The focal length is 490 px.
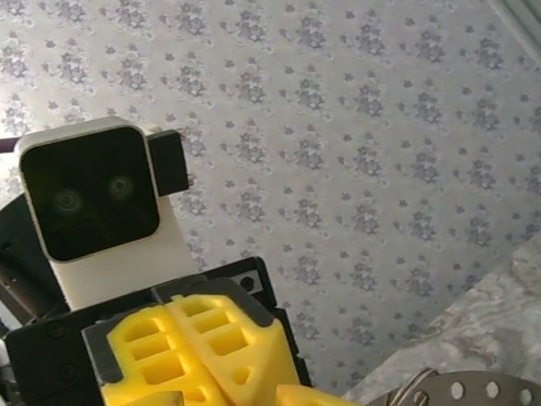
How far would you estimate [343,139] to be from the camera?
74.5 cm

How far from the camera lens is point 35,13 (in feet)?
2.259

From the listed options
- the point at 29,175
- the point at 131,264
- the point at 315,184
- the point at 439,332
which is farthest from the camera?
the point at 315,184

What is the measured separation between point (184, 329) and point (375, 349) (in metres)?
0.690

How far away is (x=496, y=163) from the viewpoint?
769 mm

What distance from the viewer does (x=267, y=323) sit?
0.444 ft

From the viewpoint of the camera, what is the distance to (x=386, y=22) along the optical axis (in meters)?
0.738

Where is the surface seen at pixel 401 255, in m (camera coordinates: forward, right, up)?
(0.765, 0.197, -0.080)

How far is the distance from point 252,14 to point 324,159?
0.766 feet

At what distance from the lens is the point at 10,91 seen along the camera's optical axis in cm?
69.3

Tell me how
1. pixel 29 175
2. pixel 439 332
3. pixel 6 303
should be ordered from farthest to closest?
1. pixel 439 332
2. pixel 6 303
3. pixel 29 175

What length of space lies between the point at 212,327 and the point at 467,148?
2.307 feet

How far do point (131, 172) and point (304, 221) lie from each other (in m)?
0.586

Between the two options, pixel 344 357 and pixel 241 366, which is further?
pixel 344 357

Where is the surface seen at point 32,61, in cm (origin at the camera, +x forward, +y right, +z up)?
(69.3, -34.6, 20.7)

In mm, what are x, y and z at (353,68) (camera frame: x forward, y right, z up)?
(739, 119, 195)

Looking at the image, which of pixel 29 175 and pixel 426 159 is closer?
pixel 29 175

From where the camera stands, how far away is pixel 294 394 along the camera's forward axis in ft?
0.279

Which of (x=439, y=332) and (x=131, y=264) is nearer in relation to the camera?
(x=131, y=264)

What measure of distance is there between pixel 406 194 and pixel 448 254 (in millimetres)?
113

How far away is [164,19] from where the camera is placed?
70.7cm

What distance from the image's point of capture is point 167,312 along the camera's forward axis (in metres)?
0.147

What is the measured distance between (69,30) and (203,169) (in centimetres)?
27.7
